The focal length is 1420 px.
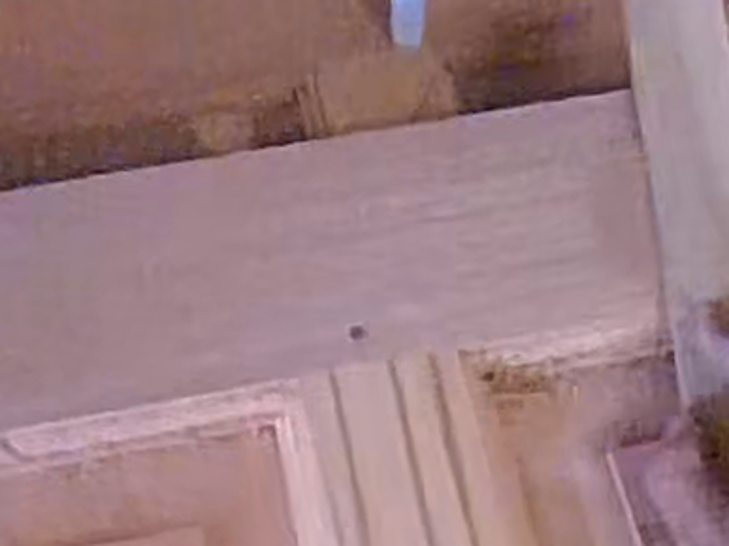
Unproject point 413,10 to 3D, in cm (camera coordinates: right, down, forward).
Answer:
(2.3, -12.1, 65.7)

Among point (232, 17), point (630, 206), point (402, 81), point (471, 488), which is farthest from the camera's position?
point (232, 17)

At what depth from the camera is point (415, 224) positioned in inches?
20.12

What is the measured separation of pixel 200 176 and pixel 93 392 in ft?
0.29

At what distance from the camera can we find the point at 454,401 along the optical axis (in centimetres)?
47.1

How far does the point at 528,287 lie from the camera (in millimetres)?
495

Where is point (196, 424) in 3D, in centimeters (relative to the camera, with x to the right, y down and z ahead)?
(-5.6, 5.1, 47.4)

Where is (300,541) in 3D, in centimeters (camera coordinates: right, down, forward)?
(-2.0, 8.5, 44.8)

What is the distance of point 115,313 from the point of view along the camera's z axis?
49.1cm

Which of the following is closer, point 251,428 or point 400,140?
point 251,428

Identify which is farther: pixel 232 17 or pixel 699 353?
pixel 232 17

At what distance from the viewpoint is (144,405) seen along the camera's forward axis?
0.48 metres

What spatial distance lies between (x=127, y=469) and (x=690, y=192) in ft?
0.71

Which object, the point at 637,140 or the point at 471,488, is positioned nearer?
the point at 471,488

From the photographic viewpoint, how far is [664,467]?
429 millimetres

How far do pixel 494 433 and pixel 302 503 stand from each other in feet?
0.23

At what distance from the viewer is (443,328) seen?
0.49 metres

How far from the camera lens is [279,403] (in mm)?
467

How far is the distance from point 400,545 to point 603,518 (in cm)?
6.9

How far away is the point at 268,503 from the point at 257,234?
0.10 m

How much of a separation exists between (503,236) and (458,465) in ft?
0.30

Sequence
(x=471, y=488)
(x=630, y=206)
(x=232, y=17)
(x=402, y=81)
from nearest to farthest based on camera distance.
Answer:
(x=471, y=488) < (x=630, y=206) < (x=402, y=81) < (x=232, y=17)

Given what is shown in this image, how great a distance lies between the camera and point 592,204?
507mm
